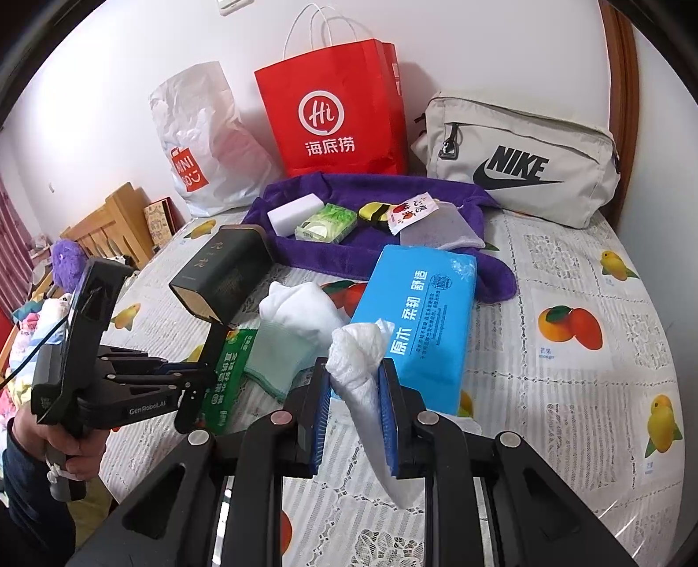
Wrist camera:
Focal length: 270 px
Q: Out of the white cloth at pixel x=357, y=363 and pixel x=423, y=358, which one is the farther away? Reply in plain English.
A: Measured from the camera, the farther of the white cloth at pixel x=357, y=363 and pixel x=423, y=358 is pixel x=423, y=358.
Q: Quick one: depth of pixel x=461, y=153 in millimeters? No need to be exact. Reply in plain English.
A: Pixel x=461, y=153 sits 358 mm from the camera.
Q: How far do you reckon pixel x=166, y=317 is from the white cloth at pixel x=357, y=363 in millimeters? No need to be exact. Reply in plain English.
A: The vector from pixel x=166, y=317 to the white cloth at pixel x=357, y=363 has a length of 353 mm.
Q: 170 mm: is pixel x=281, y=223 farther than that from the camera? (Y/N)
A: Y
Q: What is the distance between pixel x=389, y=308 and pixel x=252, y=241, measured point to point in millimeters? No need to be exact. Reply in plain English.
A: The Euclidean distance from pixel x=389, y=308 to pixel x=252, y=241 measures 201 mm.
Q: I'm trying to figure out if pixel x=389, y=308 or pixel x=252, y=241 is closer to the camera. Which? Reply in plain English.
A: Checking pixel x=389, y=308 against pixel x=252, y=241, the one with less depth is pixel x=389, y=308.
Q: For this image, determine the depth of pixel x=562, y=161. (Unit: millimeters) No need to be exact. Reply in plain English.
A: From where the picture was taken, pixel x=562, y=161 is about 275 mm away.
